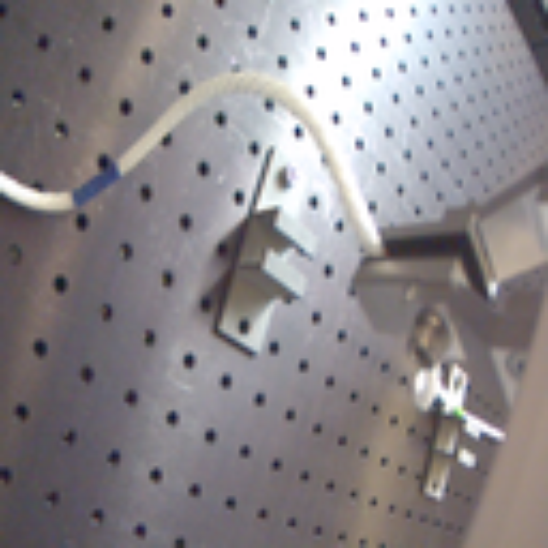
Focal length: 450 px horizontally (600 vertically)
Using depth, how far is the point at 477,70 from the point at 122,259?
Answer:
Going straight from the point at 477,70 to the point at 122,259 covers 0.380 m.
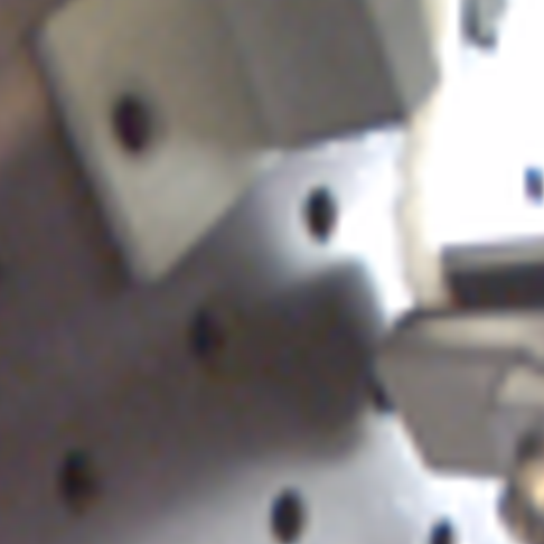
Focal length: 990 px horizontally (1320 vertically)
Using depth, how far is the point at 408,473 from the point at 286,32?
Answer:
Going straight from the point at 408,473 to the point at 286,32 covers 0.061 m.
